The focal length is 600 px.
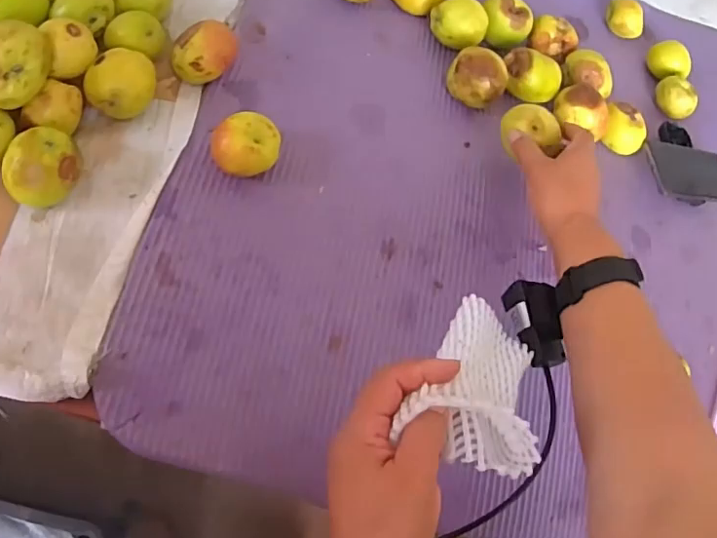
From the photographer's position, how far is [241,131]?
0.463m

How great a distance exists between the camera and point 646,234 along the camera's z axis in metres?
0.624

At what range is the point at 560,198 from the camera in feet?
1.521

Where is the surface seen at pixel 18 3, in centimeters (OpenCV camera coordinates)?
(-30.6, -25.6, 45.0)

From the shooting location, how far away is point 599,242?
43.8cm

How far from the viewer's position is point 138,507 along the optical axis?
28.63 inches

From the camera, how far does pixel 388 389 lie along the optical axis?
1.072 ft

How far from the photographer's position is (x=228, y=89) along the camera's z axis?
1.739 ft

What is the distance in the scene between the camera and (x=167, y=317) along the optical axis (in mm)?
426

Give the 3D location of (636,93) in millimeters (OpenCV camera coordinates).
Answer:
(384, -246, 736)

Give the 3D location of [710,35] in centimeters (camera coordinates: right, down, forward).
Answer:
(61.5, -41.7, 85.4)

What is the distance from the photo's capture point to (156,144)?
1.612 feet
